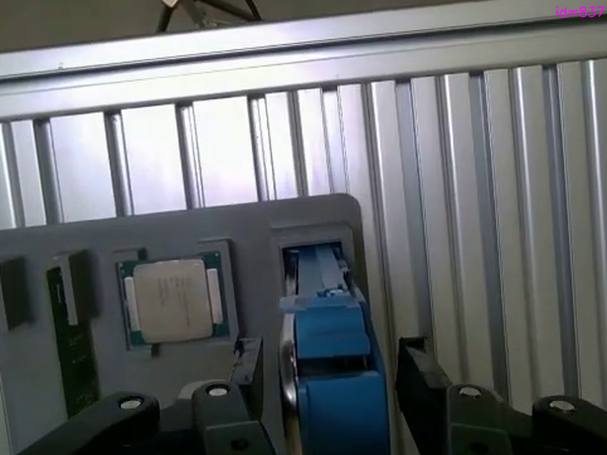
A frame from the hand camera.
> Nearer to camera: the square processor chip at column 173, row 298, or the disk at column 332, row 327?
The disk is the nearer one.
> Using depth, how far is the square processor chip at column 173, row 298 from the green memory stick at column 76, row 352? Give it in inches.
Somewhere around 2.3 inches.
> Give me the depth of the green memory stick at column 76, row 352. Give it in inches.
Estimated at 10.2 inches.
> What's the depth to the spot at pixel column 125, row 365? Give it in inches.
Roughly 10.7 inches from the viewpoint.
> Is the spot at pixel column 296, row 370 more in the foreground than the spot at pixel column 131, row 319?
Yes
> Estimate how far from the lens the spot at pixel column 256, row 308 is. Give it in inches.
It's roughly 10.7 inches from the lens.
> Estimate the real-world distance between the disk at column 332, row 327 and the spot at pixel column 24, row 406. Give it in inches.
Straight line: 8.9 inches.
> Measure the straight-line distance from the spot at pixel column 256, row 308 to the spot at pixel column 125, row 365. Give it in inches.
roughly 3.1 inches
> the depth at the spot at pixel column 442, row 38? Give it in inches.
11.1 inches, roughly.
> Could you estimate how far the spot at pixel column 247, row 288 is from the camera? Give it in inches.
Around 10.6 inches.
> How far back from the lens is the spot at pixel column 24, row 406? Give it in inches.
I'd estimate 10.8 inches.
